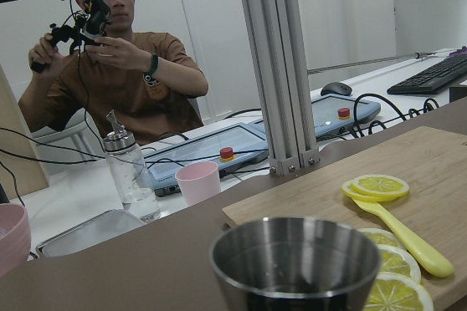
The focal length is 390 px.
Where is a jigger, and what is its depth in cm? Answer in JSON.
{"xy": [296, 277], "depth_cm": 18.3}
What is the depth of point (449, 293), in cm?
27.8
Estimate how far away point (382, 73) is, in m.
1.413
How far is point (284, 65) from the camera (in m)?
0.479
